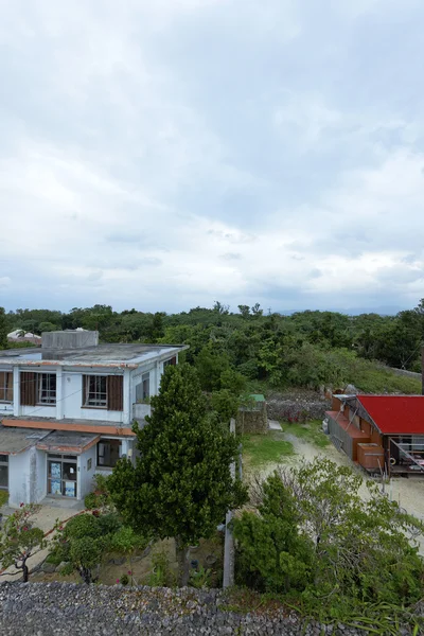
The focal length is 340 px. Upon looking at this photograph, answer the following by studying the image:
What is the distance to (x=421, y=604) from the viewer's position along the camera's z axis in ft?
16.4

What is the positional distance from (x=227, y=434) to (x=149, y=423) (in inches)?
61.9

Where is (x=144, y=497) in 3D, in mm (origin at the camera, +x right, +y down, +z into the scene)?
(-1109, 2961, 5555)

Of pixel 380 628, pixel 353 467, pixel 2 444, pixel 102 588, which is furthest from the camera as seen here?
pixel 353 467

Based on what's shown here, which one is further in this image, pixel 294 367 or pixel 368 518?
pixel 294 367

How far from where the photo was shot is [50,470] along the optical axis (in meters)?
10.6

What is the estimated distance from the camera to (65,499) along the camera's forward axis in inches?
408

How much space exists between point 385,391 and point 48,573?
744 inches

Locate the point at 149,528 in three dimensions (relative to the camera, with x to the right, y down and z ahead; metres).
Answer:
(-1.06, 3.61, 5.79)

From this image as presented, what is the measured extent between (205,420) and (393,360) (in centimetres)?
2577

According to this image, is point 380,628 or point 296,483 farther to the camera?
point 296,483

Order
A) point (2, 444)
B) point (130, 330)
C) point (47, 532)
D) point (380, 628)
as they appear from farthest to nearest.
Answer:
point (130, 330) → point (2, 444) → point (47, 532) → point (380, 628)

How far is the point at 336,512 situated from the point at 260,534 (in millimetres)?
1431

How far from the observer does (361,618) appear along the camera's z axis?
16.1 feet

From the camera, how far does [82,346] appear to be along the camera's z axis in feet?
50.8

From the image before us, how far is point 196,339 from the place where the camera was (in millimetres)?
24828

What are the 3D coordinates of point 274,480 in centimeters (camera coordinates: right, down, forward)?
(104, 274, 568)

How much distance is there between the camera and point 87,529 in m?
6.86

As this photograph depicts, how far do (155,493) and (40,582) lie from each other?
3.28 meters

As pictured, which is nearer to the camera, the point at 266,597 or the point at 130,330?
the point at 266,597

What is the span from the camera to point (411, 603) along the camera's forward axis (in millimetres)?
5066

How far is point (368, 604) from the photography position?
202 inches

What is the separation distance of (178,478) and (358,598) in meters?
3.42
